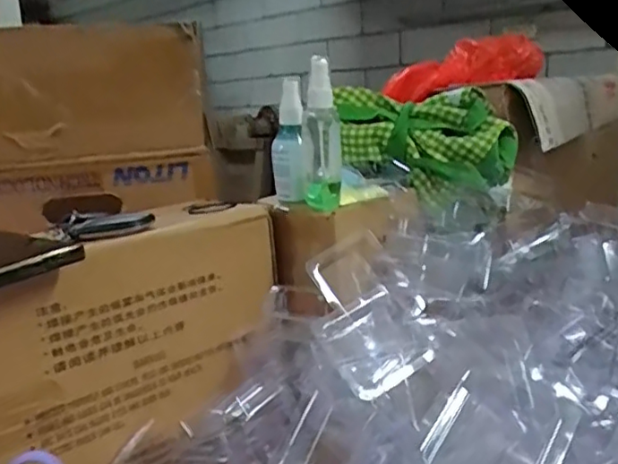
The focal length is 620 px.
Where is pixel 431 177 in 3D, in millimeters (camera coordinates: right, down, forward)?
(130, -57, 654)

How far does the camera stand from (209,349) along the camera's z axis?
0.564 meters

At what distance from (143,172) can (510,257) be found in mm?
430

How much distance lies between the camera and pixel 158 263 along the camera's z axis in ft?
1.692

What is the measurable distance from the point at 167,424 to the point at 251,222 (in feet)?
0.636

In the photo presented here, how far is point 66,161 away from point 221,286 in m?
0.292

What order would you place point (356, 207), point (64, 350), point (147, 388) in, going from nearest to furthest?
point (64, 350) < point (147, 388) < point (356, 207)

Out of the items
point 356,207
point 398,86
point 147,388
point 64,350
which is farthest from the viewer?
point 398,86

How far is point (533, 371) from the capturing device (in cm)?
49.5

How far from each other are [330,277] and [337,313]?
0.080 metres

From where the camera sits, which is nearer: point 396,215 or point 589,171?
point 396,215

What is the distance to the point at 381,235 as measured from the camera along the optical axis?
0.596 m

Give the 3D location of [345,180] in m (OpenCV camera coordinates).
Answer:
(0.034, -0.049, 0.586)

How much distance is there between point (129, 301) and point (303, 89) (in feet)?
0.843

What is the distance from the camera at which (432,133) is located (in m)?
0.647

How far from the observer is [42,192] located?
72.1 centimetres

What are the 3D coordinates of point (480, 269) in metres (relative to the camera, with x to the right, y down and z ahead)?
(0.150, 0.032, 0.539)

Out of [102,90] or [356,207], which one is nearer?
[356,207]

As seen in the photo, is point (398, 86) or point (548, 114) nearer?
point (548, 114)

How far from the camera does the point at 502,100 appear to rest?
28.46 inches

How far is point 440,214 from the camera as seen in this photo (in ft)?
2.166

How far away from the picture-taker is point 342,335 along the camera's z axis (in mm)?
502

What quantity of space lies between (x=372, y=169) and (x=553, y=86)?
0.939 ft
